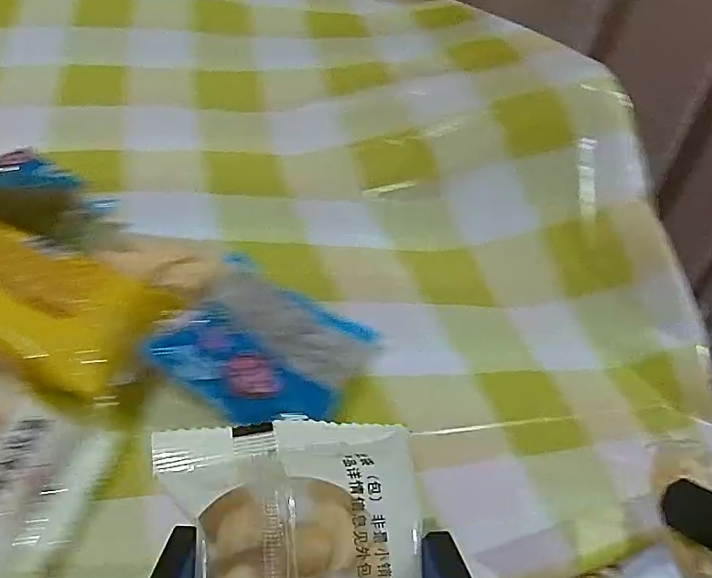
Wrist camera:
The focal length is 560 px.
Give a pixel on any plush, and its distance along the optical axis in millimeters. Can't see any plush
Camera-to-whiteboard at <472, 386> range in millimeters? No whiteboard in view
At which pixel can you see the checked table, and how far away, in millimeters? <227, 131>, 418 mm
blue pack visible? Answer yes or no. Yes
